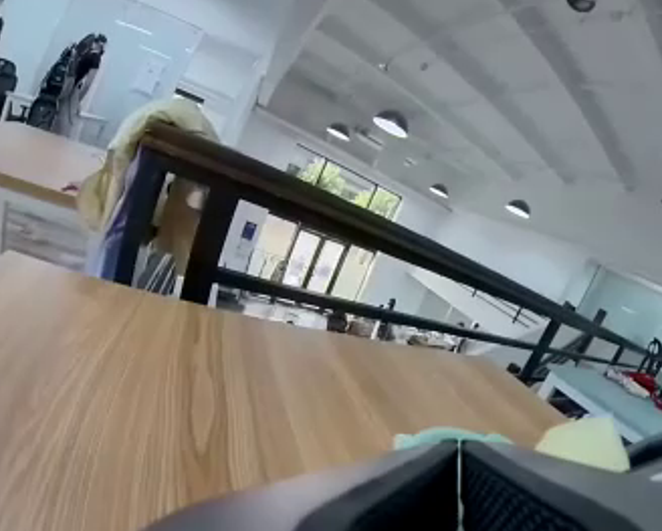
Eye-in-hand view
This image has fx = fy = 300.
From this vantage point, how far off is pixel x=527, y=140?
[A] 8.42 m
[B] 4.17 m
Answer:
B
Does the black railing at x=334, y=227 or pixel x=447, y=237 sit farther from the camera?
[A] pixel x=447, y=237
[B] the black railing at x=334, y=227
Answer:
A
Find the depth of pixel x=582, y=99.
[A] 1.35 m
[B] 2.64 m
[C] 0.69 m
Answer:
B
Depth estimate for pixel x=660, y=79, please.
[A] 2.76 m
[B] 1.54 m
Answer:
B
What distance separates pixel x=489, y=112 from the camera?
[A] 1.01 m
[B] 8.33 m
[C] 2.04 m
[D] 4.12 m
Answer:
D
Quick one: depth of pixel x=275, y=144?
[A] 10.43 m
[B] 17.79 m
[C] 6.12 m
[D] 30.34 m
Answer:
C
Range to pixel x=459, y=120?
[A] 9.50 m
[B] 4.81 m
Answer:
B
Tell me how far it is between the black railing at x=334, y=227 and pixel x=489, y=112.
[A] 2.95 m
[B] 4.80 m
Answer:
B
